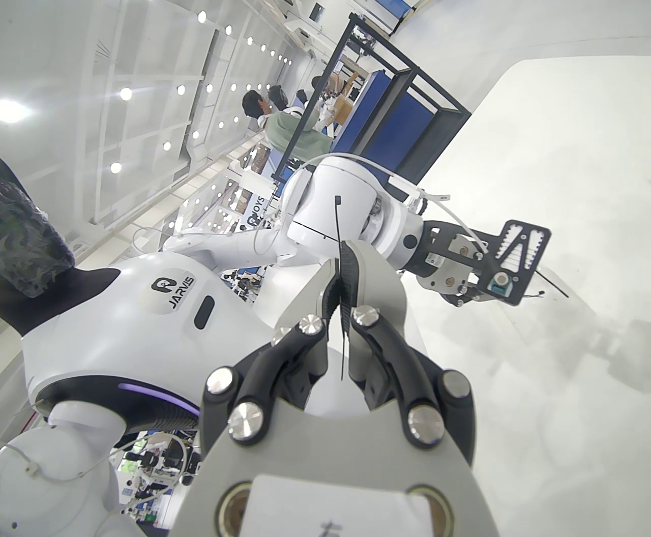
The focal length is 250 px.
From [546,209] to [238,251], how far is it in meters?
0.56

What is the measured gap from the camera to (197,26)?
11.704 ft

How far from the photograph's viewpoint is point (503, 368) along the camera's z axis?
34.2 centimetres

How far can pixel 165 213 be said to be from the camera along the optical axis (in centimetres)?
466.5

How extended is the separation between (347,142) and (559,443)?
179.2 centimetres

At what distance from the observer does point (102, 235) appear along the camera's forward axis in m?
3.80

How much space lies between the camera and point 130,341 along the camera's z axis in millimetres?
318

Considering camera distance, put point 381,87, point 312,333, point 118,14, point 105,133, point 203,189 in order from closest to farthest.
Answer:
point 312,333 → point 381,87 → point 118,14 → point 105,133 → point 203,189

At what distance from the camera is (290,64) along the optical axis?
18.379ft

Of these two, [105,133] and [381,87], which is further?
[105,133]

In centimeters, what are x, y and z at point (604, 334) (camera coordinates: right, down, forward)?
(30.4, 8.9, 26.2)

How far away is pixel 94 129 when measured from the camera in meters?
2.92

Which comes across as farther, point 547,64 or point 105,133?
point 105,133

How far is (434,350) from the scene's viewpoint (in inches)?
17.92

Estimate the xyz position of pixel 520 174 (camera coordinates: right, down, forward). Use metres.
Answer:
(0.346, -0.155, 0.455)

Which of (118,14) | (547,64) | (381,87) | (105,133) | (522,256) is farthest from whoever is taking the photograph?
(105,133)

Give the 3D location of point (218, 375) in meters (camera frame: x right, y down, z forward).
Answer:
(-0.035, 0.035, 0.070)

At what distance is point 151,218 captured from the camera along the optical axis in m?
4.48

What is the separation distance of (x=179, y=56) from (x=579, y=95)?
17.227ft

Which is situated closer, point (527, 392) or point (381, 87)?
point (527, 392)

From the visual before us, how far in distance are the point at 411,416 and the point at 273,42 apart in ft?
24.43

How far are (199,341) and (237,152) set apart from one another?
6.42 meters

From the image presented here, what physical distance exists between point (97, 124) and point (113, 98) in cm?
41.0
